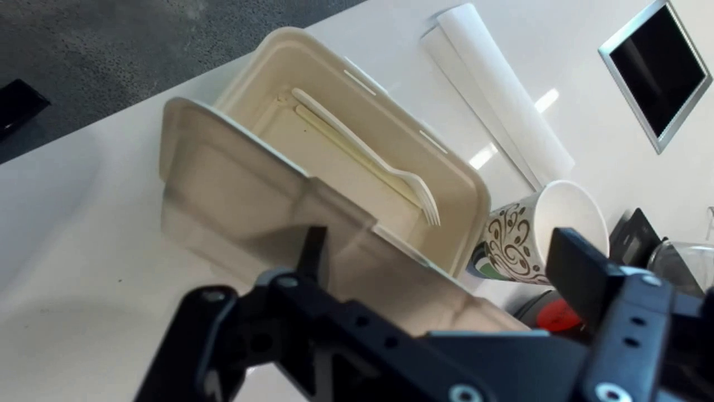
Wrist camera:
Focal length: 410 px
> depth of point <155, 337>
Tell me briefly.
About 282 mm from the camera.
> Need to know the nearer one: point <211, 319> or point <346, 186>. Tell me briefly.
Point <211, 319>.
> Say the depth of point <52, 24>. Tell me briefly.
It's roughly 1057 mm from the lens.
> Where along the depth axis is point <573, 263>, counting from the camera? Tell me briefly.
The camera is 141 mm from point <573, 263>.
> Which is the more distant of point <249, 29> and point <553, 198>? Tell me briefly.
Point <249, 29> is more distant.
